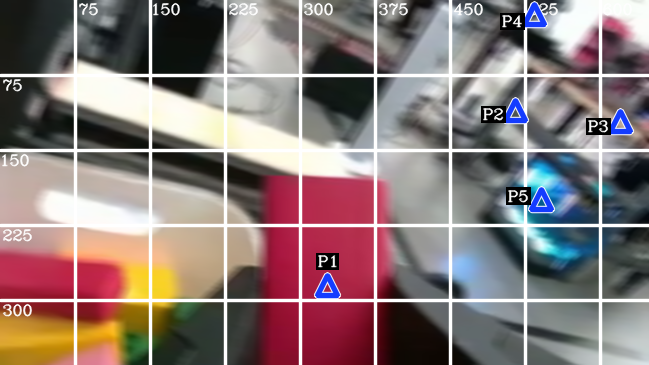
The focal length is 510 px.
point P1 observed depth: 0.1 m.
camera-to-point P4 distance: 3.8 m.
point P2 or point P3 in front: Point P3.
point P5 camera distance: 3.0 m.
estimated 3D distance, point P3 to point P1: 3.3 m.
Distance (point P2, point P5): 0.8 m.
